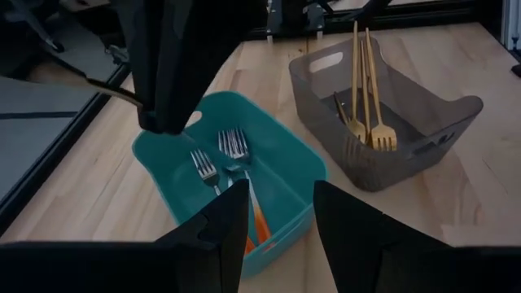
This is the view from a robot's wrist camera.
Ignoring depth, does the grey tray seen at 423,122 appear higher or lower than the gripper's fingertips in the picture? higher
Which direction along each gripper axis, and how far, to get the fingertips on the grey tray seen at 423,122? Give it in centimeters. 19.8 right, 2.8 down, 23.5 forward
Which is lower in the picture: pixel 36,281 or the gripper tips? pixel 36,281
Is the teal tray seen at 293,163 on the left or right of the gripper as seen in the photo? right
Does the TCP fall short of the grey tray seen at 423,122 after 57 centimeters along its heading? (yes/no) no
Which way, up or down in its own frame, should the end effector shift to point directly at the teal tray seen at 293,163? down
